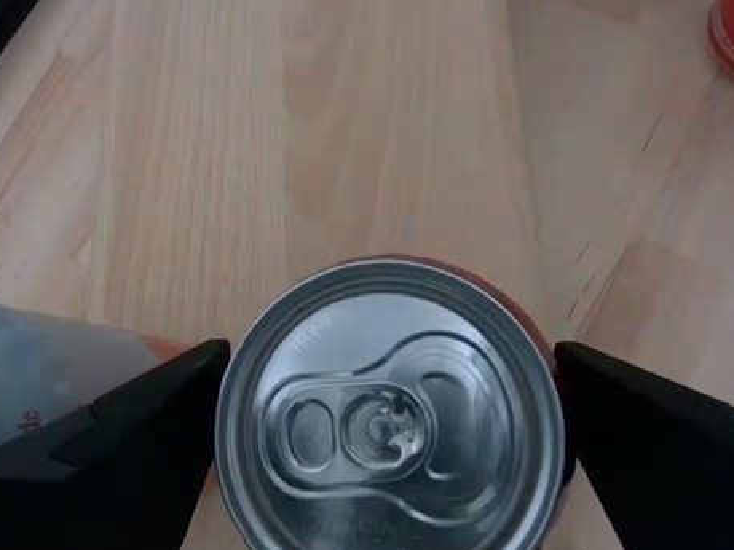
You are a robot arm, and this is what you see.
how far away is point (219,72) from the camera in this shot
A: 239 mm B: 350 mm
A
depth of point (251,47)
A: 240 mm B: 164 mm
A
Tell me how far into the scene point (118,405) sits, measured from the camera.
A: 38 mm B: 20 mm C: 135 mm D: 72 mm
D
For the log: distance between point (524,367) and point (310,94)?
A: 186 mm B: 113 mm
A
